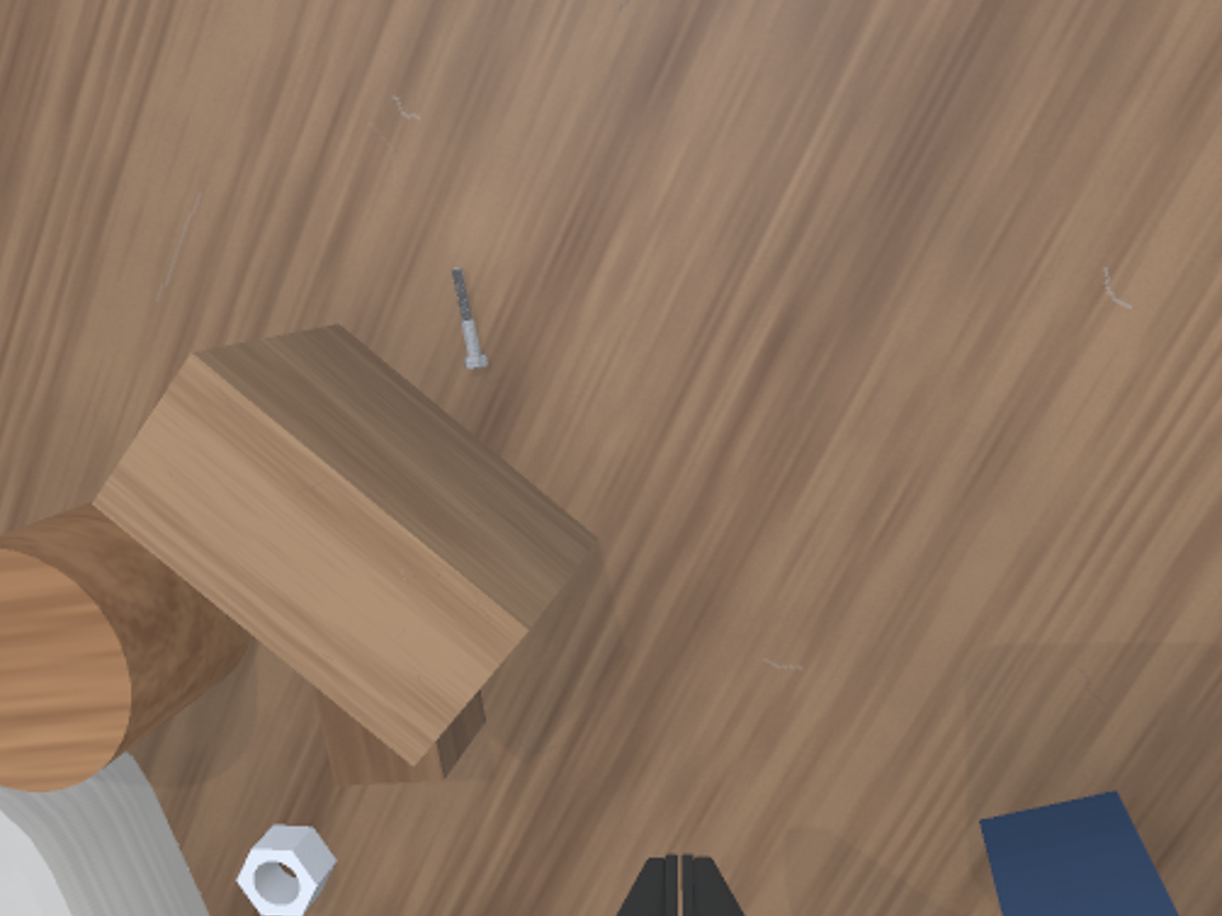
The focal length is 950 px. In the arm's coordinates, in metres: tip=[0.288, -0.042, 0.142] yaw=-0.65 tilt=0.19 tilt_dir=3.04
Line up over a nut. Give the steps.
Nut: at (275, 880)
Spot straight below the gripper: (738, 641)
Gap right in the picture: about -0.122 m
Gap up in the picture: about -0.073 m
Picture right, in the arm's axes = (cos(yaw), sin(yaw)) = (cos(-0.65), sin(-0.65)) = (0.796, -0.605)
Picture up, in the arm's axes = (-sin(yaw), cos(yaw)) = (0.605, 0.796)
Move = gap right * picture right + gap up * picture up = -0.122 * (0.796, -0.605) + (-0.073) * (0.605, 0.796) = (-0.141, 0.016) m
Goal = tip + move = (0.288, -0.042) + (-0.141, 0.016) = (0.147, -0.026) m
Distance to move = sqrt((-0.141)^2 + 0.016^2) = 0.142 m
Lined up before the move (within 0.02 m)? 0.142 >= 0.02, so no
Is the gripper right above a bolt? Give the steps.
Bolt: at (467, 324)
Spot straight below the gripper: (738, 641)
Gap right in the picture: about -0.060 m
Gap up in the picture: about 0.075 m
Picture right, in the arm's axes = (cos(yaw), sin(yaw)) = (cos(-0.65), sin(-0.65)) = (0.796, -0.605)
Picture up, in the arm's axes = (-sin(yaw), cos(yaw)) = (0.605, 0.796)
Move = gap right * picture right + gap up * picture up = -0.060 * (0.796, -0.605) + 0.075 * (0.605, 0.796) = (-0.002, 0.096) m
Goal = tip + move = (0.288, -0.042) + (-0.002, 0.096) = (0.286, 0.054) m
Distance to move = sqrt((-0.002)^2 + 0.096^2) = 0.096 m
Lined up (within 0.02 m)? 0.096 >= 0.02, so no
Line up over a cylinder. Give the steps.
Cylinder: at (64, 649)
Spot straight below the gripper: (738, 641)
Gap right in the picture: about -0.136 m
Gap up in the picture: about 0.010 m
Picture right, in the arm's axes = (cos(yaw), sin(yaw)) = (cos(-0.65), sin(-0.65)) = (0.796, -0.605)
Picture up, in the arm's axes = (-sin(yaw), cos(yaw)) = (0.605, 0.796)
Move = gap right * picture right + gap up * picture up = -0.136 * (0.796, -0.605) + 0.010 * (0.605, 0.796) = (-0.102, 0.090) m
Goal = tip + move = (0.288, -0.042) + (-0.102, 0.090) = (0.186, 0.048) m
Distance to move = sqrt((-0.102)^2 + 0.090^2) = 0.136 m
Lined up before the move (within 0.02 m)? 0.136 >= 0.02, so no
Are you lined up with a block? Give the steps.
Block: at (346, 526)
Spot straight below the gripper: (738, 641)
Gap right in the picture: about -0.066 m
Gap up in the picture: about 0.043 m
Picture right, in the arm's axes = (cos(yaw), sin(yaw)) = (cos(-0.65), sin(-0.65)) = (0.796, -0.605)
Picture up, in the arm's axes = (-sin(yaw), cos(yaw)) = (0.605, 0.796)
Move = gap right * picture right + gap up * picture up = -0.066 * (0.796, -0.605) + 0.043 * (0.605, 0.796) = (-0.027, 0.074) m
Goal = tip + move = (0.288, -0.042) + (-0.027, 0.074) = (0.261, 0.032) m
Distance to move = sqrt((-0.027)^2 + 0.074^2) = 0.079 m
Lined up (within 0.02 m)? 0.079 >= 0.02, so no
